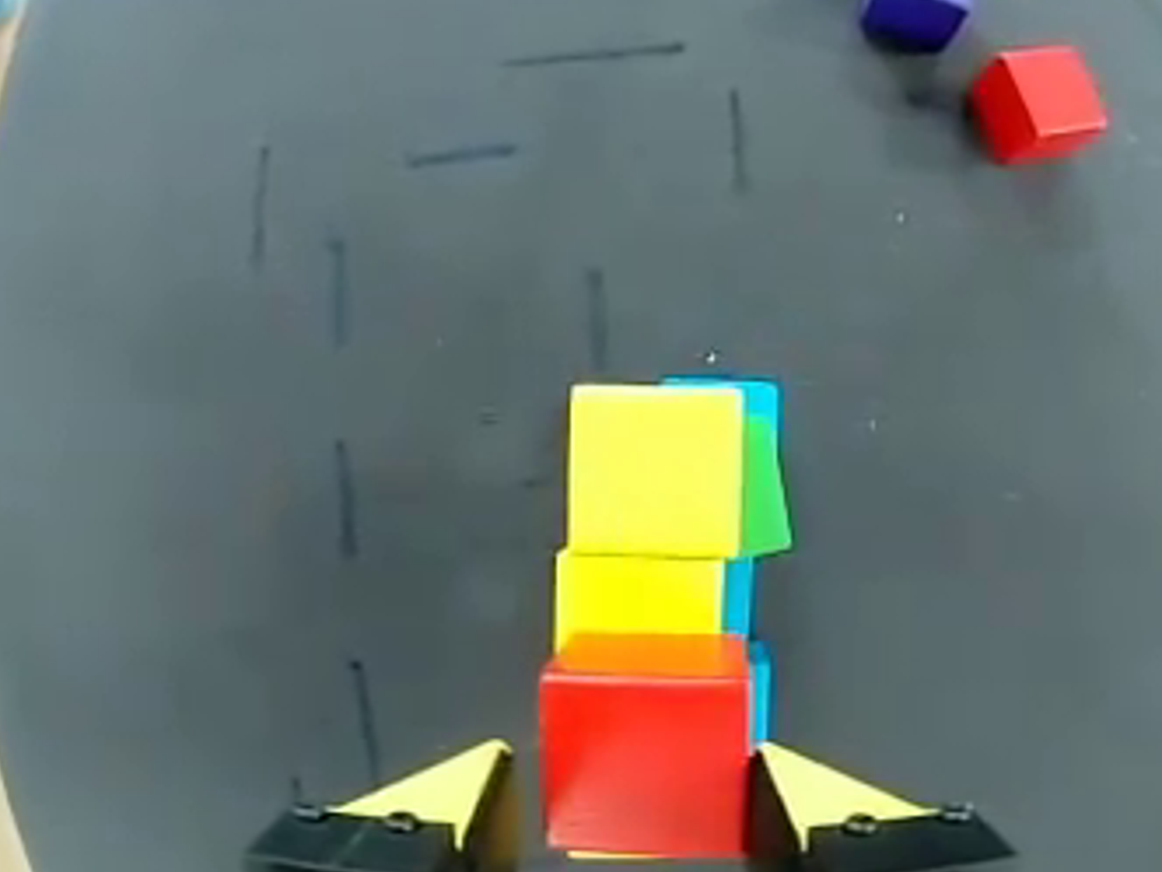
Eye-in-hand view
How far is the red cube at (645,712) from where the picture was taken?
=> around 99 mm
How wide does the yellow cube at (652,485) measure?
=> around 30 mm
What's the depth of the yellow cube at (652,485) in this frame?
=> around 130 mm
